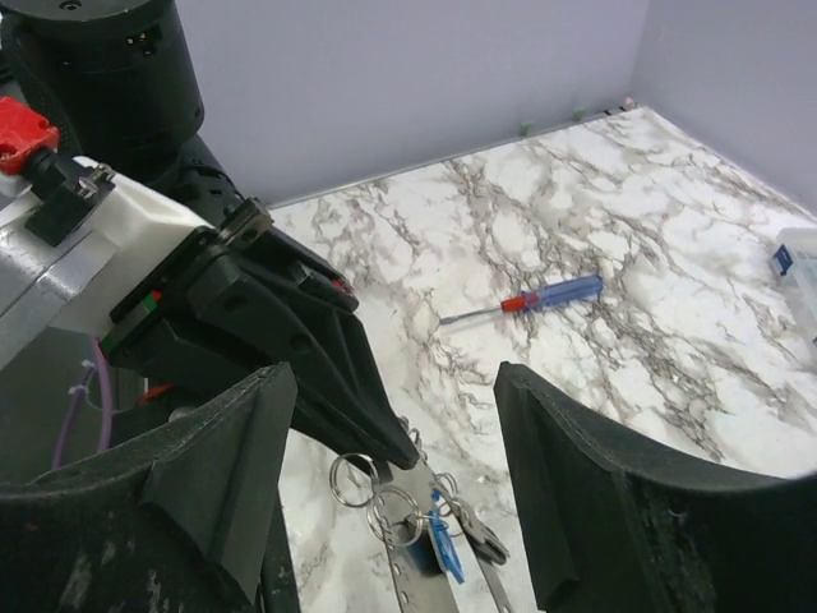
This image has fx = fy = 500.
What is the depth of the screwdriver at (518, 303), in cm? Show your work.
Physical size ≈ 19.0 cm
Opposite edges: (441, 322), (603, 283)
Size in pixels = √((603 − 441)² + (322 − 283)²) = 167 px
Depth = focal length × physical size / size in pixels = 500 × 19.0 / 167 = 56.9 cm
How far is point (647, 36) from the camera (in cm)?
80.3
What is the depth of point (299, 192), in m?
0.796
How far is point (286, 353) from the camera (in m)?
0.194
